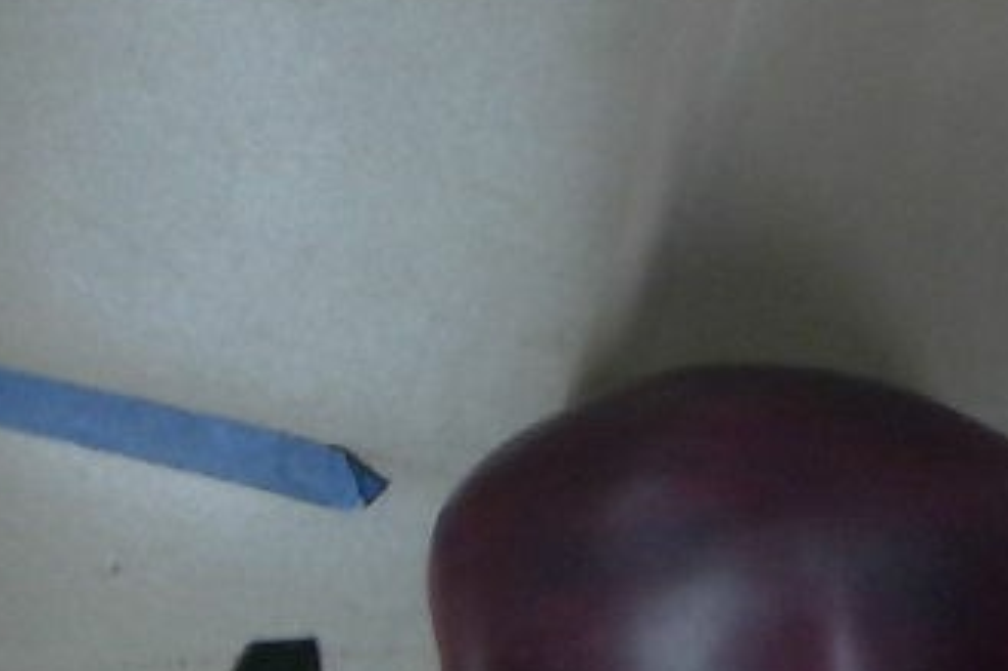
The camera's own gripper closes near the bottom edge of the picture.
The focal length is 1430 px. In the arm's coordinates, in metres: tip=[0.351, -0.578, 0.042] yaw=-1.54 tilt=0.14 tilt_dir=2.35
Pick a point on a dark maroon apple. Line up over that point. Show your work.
Dark maroon apple: at (782, 626)
Spot straight below the gripper: (748, 663)
Offset right in the picture ≈ 0.003 m
Offset up in the picture ≈ 0.013 m
Picture right, in the arm's axes = (cos(yaw), sin(yaw)) = (cos(-1.54), sin(-1.54)) = (0.031, -1.000)
Picture up, in the arm's axes = (-sin(yaw), cos(yaw)) = (1.000, 0.031)
Move = offset right · picture right + offset up · picture up = 0.003 · (0.031, -1.000) + 0.013 · (1.000, 0.031) = (0.013, -0.003) m
Target = tip + move = (0.351, -0.578) + (0.013, -0.003) = (0.364, -0.581) m
Length of the move = √(0.013² + (-0.003)²) = 0.013 m
Lined up before the move (within 0.02 m)? 0.013 < 0.02, so yes
